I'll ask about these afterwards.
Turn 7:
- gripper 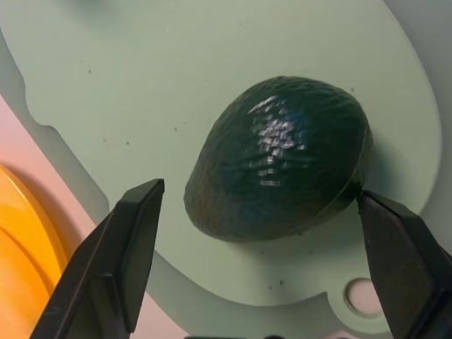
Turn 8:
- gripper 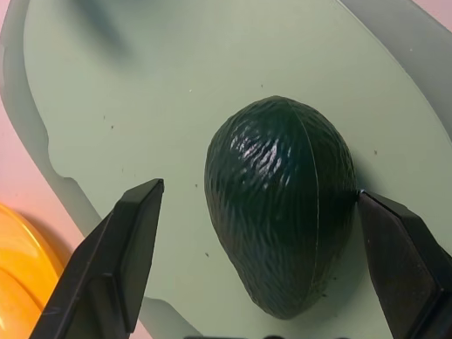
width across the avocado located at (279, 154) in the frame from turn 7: 63 millimeters
